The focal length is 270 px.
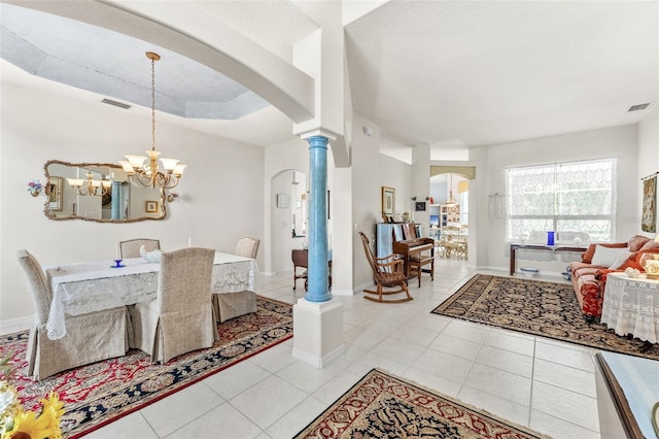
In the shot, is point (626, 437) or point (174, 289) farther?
point (174, 289)

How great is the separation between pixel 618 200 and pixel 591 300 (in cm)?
353

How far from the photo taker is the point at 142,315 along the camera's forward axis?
272 centimetres

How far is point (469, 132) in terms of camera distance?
5.82 meters

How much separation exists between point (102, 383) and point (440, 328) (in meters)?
3.36

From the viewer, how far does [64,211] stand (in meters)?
3.71

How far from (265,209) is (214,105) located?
95.2 inches

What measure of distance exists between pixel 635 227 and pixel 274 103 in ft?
22.8

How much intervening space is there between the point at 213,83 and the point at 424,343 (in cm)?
431

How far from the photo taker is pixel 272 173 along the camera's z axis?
6.14m

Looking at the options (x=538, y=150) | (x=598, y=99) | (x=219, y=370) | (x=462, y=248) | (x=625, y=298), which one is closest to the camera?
(x=219, y=370)

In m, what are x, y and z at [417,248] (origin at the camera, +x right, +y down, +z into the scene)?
(1.71, 0.57, 5.32)

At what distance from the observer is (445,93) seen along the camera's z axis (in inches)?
157

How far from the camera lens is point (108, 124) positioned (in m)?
4.05

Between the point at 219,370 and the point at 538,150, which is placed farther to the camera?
the point at 538,150

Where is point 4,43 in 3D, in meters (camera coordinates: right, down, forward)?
(-3.41, -1.84, 2.88)

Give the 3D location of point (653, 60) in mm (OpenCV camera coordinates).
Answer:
(3679, -1807, 3115)

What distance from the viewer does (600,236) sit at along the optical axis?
5.63m

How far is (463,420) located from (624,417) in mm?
1065

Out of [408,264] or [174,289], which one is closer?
[174,289]

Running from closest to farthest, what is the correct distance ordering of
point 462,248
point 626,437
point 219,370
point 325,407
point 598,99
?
point 626,437, point 325,407, point 219,370, point 598,99, point 462,248

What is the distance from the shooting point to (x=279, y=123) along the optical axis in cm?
457

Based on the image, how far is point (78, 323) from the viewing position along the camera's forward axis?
2445 mm
